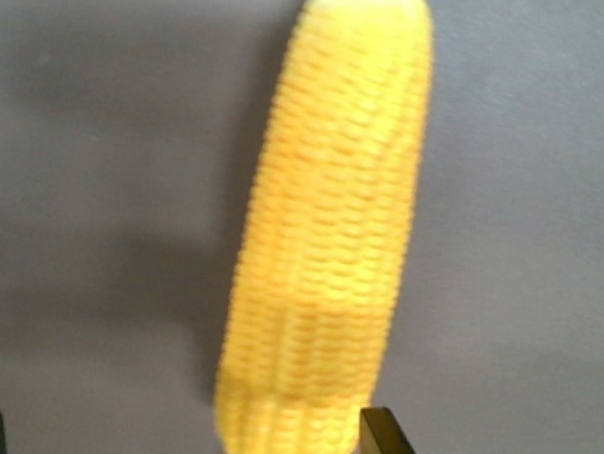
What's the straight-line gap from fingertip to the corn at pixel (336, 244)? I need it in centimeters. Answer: The Euclidean distance from the gripper fingertips to the corn at pixel (336, 244) is 6.3 cm.
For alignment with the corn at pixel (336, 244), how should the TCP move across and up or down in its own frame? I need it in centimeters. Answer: The alignment correction needed for the corn at pixel (336, 244) in the gripper's frame is 4.2 cm to the right and 4.6 cm up.
